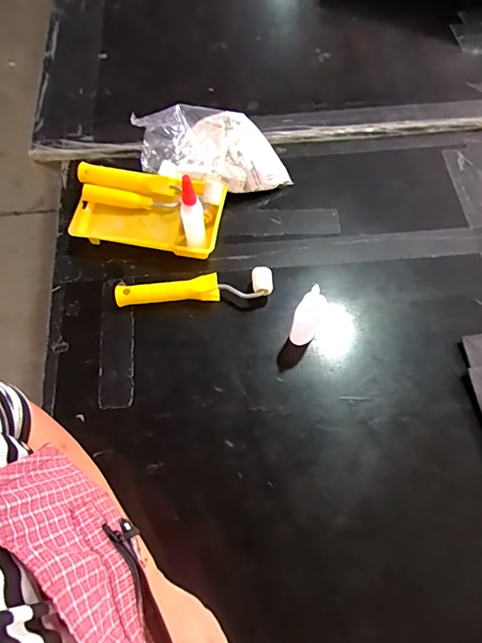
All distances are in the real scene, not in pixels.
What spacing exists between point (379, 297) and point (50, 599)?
49.0 cm

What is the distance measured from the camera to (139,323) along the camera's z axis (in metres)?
0.57

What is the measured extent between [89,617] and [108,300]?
40.3 centimetres

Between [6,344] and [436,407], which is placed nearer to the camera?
[436,407]

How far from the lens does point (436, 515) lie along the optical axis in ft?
1.55

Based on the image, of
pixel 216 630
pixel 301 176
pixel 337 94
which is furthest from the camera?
pixel 337 94

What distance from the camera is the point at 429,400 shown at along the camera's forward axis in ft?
1.71

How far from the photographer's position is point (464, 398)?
51.8 centimetres

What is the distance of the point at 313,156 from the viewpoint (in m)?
0.67

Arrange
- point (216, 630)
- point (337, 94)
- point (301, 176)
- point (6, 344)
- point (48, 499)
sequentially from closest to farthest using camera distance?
point (48, 499)
point (216, 630)
point (301, 176)
point (337, 94)
point (6, 344)

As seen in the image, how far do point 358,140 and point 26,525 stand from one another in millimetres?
675

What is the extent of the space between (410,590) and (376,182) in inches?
20.50

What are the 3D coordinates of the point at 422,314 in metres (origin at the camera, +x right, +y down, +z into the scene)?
(0.236, -0.009, 0.573)

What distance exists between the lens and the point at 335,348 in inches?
21.73

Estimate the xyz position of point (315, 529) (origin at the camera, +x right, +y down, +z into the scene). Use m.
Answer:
(0.079, 0.222, 0.468)

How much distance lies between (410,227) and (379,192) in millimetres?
70

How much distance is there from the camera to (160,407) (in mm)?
524

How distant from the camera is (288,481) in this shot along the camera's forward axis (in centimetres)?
49.2

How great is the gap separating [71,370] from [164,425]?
139 mm

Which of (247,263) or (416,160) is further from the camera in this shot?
(416,160)

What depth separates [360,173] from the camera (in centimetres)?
65.4

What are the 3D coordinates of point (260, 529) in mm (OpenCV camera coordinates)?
(21, 224, 472)

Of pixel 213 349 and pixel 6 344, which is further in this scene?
pixel 6 344
